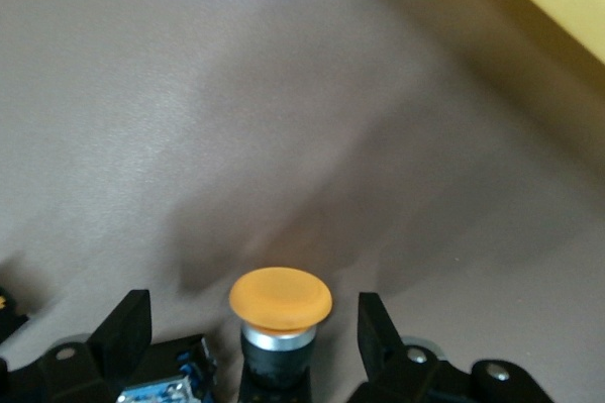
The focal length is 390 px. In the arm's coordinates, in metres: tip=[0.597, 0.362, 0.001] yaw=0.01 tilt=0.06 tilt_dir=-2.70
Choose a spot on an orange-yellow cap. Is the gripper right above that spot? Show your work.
Orange-yellow cap: at (283, 299)
Spot straight below the gripper: (258, 304)
Error right in the picture ≈ 0.012 m
Error up in the picture ≈ 0.011 m
Picture right, in the arm's axes = (cos(yaw), sin(yaw)) = (cos(0.01), sin(0.01)) = (1.000, 0.010)
Picture up, in the arm's axes = (-sin(yaw), cos(yaw)) = (-0.010, 1.000)
Move = error right × picture right + error up × picture up = 0.012 × (1.000, 0.010) + 0.011 × (-0.010, 1.000) = (0.012, 0.011) m
Goal = tip + move = (0.597, 0.362) + (0.012, 0.011) = (0.609, 0.373) m
Length of the move = √(0.012² + 0.011²) = 0.016 m
Lined up (within 0.02 m)? 0.016 < 0.02, so yes
